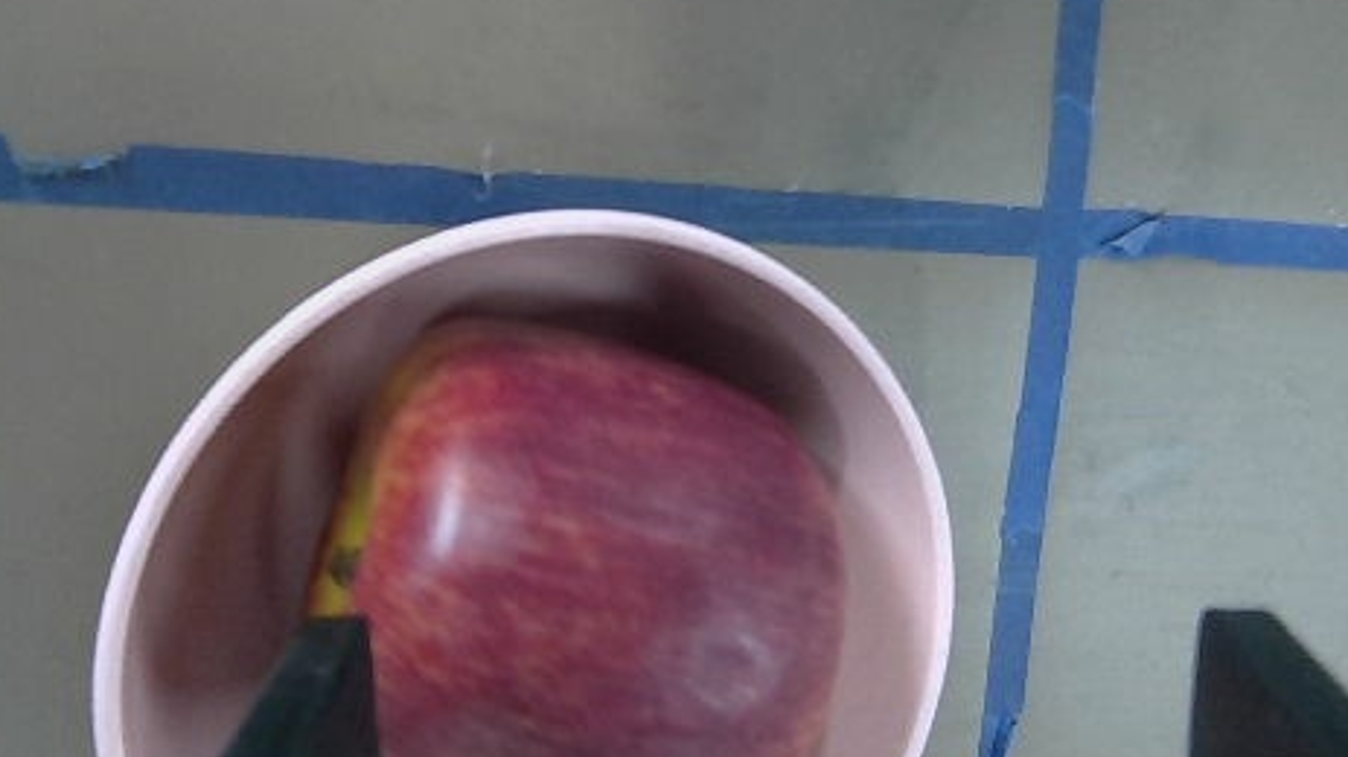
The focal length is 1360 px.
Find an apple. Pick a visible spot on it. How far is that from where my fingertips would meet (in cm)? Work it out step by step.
Where the fingertips would meet: pixel (780, 654), depth: about 15.9 cm
Apple: pixel (583, 540), depth: about 17.6 cm
Ahead = object depth - fingertip depth = 17.6 - 15.9 = 1.7 cm
Right of the fingertips: about -2.4 cm
Down from the fingertips: about -1.1 cm
Distance = sqrt(ahead^2 + right^2 + down^2) = sqrt(1.7^2 + (-2.4)^2 + (-1.1)^2) = 3.1 cm
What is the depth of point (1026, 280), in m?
0.270
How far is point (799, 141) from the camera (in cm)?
24.7
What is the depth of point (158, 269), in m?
0.210
